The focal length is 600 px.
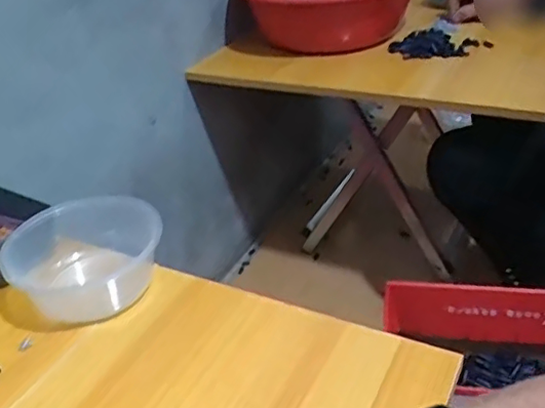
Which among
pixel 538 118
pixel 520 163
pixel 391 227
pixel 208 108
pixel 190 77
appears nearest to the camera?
pixel 538 118

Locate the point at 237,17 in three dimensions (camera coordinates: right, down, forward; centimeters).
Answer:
(-6.5, -34.4, 110.3)

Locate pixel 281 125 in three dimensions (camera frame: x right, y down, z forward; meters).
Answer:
(0.020, -0.175, 1.338)

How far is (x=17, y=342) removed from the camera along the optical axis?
1.703ft

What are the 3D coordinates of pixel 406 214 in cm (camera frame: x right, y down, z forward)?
(27.1, 2.1, 122.2)

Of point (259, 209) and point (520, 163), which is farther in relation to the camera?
point (259, 209)

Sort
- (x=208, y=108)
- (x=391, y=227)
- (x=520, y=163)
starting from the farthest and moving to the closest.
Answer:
(x=391, y=227), (x=208, y=108), (x=520, y=163)

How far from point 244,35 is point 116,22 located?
0.32 metres

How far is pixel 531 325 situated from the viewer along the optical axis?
97.2 centimetres

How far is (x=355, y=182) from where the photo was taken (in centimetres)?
151.4

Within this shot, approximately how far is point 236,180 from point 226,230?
9.95 inches

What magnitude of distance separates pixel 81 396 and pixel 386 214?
1.13 m

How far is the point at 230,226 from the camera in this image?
1287 mm

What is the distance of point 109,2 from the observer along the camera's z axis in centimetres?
85.3

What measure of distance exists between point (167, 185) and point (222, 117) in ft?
0.96

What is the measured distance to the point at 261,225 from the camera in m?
1.59

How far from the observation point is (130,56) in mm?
925

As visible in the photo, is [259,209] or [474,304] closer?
[474,304]

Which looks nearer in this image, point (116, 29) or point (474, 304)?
point (116, 29)

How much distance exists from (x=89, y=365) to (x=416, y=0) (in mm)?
989

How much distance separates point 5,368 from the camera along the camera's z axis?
1.628 ft

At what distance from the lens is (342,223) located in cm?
144.6

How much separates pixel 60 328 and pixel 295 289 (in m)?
0.85
